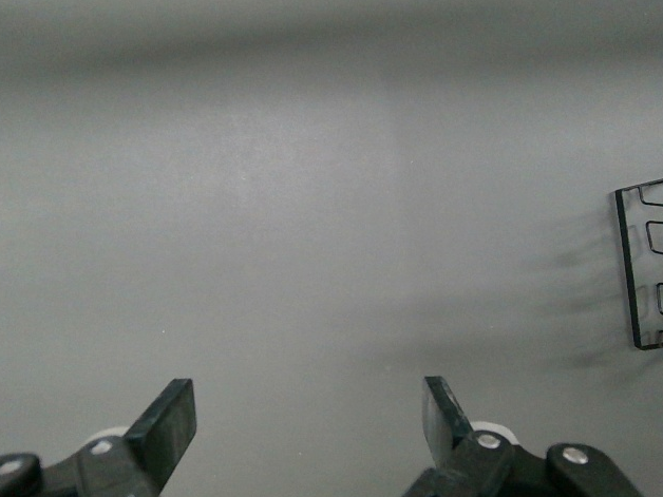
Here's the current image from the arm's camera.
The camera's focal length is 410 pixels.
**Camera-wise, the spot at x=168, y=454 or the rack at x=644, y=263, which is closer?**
That's the spot at x=168, y=454.

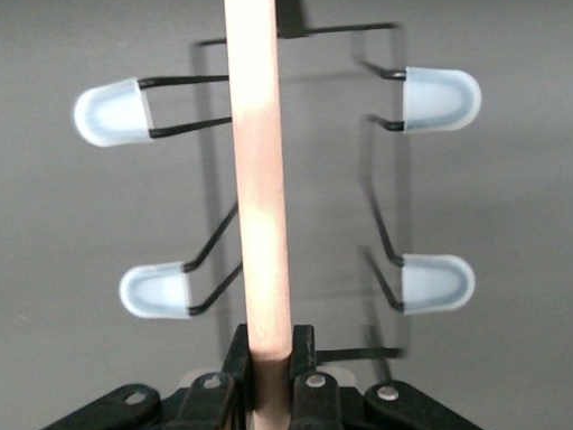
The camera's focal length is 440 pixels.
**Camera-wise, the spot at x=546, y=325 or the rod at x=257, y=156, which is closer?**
That's the rod at x=257, y=156.

